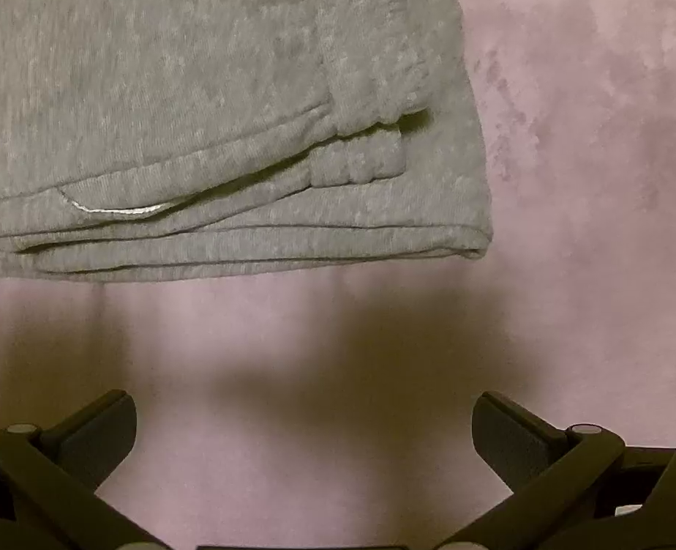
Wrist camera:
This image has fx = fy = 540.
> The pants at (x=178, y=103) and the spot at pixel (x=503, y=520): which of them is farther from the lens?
pants at (x=178, y=103)
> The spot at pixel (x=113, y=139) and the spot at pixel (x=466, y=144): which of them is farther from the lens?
spot at pixel (x=466, y=144)
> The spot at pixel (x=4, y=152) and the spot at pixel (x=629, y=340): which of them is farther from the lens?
spot at pixel (x=629, y=340)
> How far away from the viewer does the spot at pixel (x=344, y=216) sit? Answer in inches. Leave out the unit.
10.4
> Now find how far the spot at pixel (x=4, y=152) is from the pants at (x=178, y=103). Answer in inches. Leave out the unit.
3.7
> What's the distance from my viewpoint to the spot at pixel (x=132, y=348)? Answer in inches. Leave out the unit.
10.5
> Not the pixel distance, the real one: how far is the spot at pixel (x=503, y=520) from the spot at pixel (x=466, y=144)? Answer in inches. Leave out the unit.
9.6
